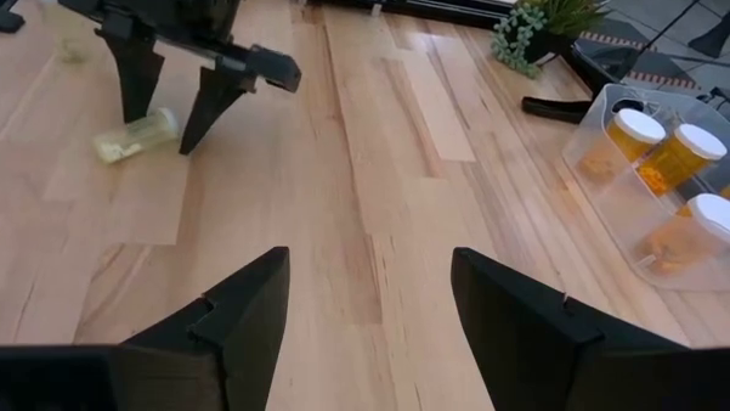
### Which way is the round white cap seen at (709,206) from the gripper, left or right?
Right.

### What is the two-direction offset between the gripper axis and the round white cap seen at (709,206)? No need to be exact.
Right by 0.28 m; down by 0.06 m.

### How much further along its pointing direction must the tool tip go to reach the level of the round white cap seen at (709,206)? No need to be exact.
0.19 m.

